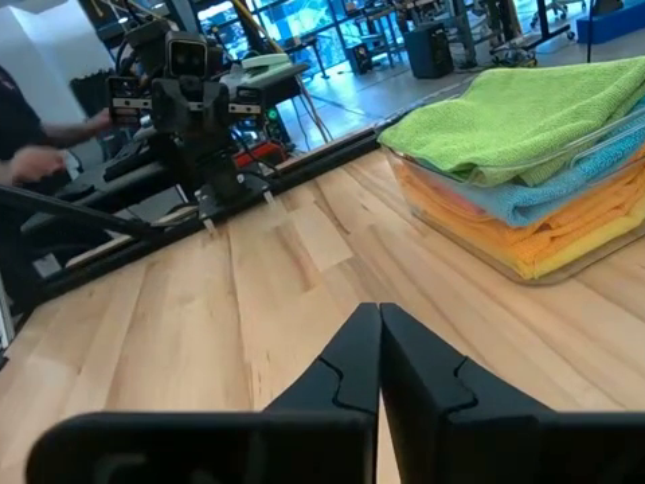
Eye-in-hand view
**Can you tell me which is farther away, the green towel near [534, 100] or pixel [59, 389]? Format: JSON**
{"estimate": "pixel [59, 389]"}

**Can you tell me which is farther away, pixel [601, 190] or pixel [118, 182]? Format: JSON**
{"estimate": "pixel [118, 182]"}

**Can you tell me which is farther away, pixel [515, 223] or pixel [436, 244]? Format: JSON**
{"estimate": "pixel [436, 244]"}

